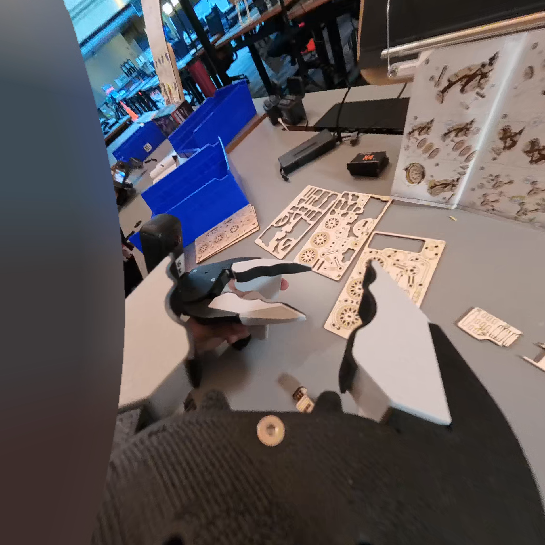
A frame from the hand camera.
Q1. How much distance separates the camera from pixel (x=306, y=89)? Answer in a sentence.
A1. It's about 254.8 centimetres away.

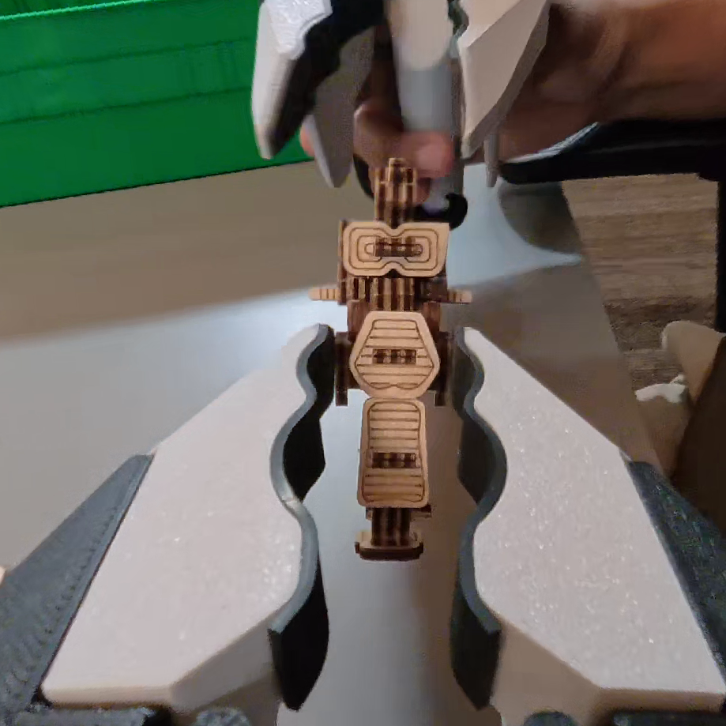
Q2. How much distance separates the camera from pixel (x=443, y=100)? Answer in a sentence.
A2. It's about 25.3 centimetres away.

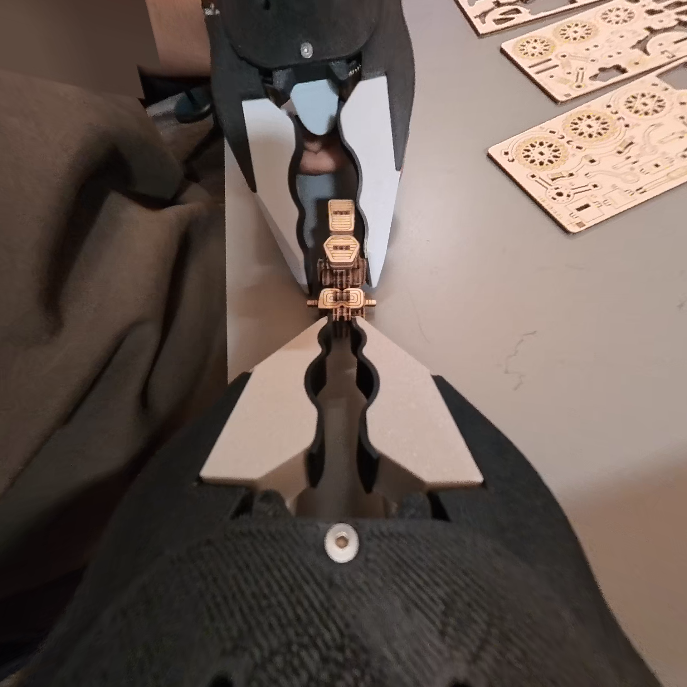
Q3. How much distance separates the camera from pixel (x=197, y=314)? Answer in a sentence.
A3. It's about 20.4 centimetres away.

